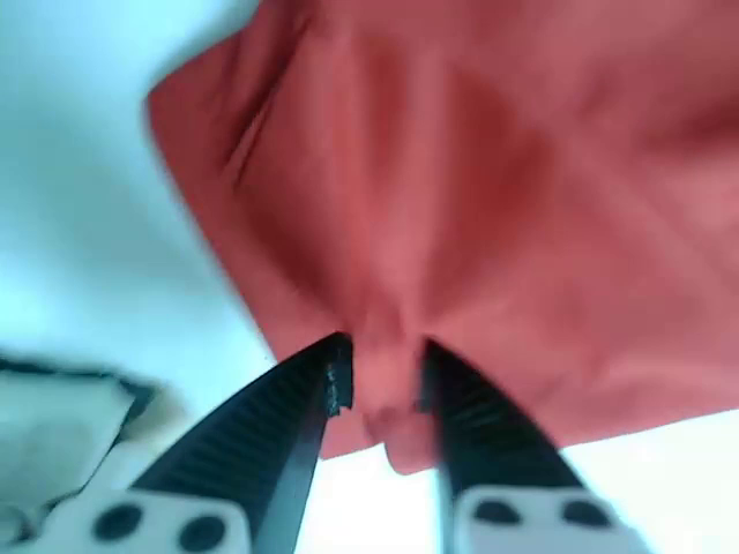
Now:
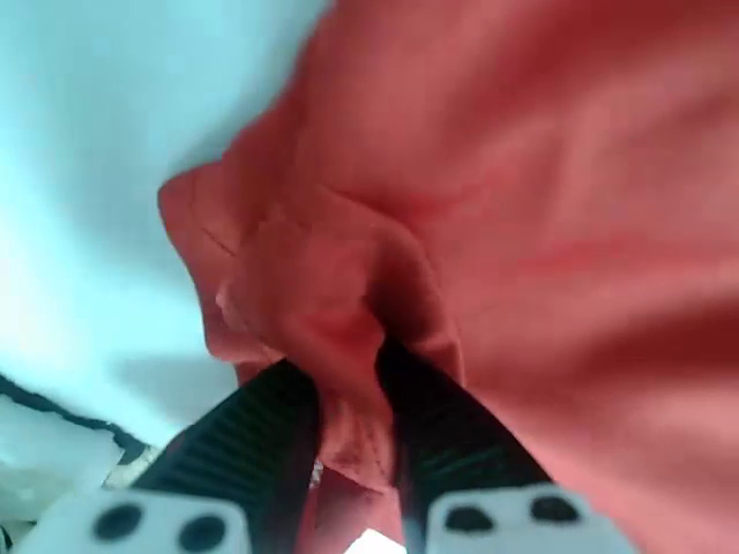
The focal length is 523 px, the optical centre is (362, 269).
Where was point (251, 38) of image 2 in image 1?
out of view
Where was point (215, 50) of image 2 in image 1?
out of view
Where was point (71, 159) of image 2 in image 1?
out of view
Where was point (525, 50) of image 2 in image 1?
out of view
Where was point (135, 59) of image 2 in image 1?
out of view
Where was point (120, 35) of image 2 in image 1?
out of view
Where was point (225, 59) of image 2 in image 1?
out of view
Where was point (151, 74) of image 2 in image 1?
out of view
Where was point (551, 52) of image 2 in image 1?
out of view
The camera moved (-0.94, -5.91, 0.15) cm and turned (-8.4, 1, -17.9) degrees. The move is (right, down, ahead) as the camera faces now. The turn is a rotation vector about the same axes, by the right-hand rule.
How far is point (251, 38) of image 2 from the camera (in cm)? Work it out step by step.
In image 1: out of view, so can't triangulate
Estimated depth ≈ 8.9 cm
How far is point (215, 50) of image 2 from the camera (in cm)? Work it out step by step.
In image 1: out of view, so can't triangulate
Estimated depth ≈ 9.1 cm
